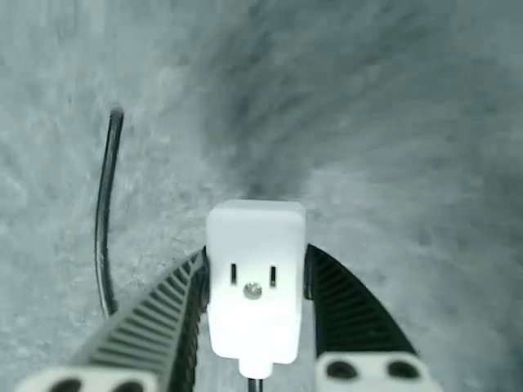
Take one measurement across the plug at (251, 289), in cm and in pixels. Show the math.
Real size ≈ 3.0 cm
Edge pixels: (210, 289), (302, 289)
Size in the image = 302 − 210 = 92 px
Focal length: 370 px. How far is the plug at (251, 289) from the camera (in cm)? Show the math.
Depth = focal length × real size / size in the image = 370 × 3.0 / 92 = 12.1 cm
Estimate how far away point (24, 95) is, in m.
0.16
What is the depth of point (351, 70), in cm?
15.1
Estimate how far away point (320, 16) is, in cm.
14.5
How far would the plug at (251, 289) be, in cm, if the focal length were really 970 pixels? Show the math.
Depth = focal length × real size / size in the image = 970 × 3.0 / 92 = 31.6 cm
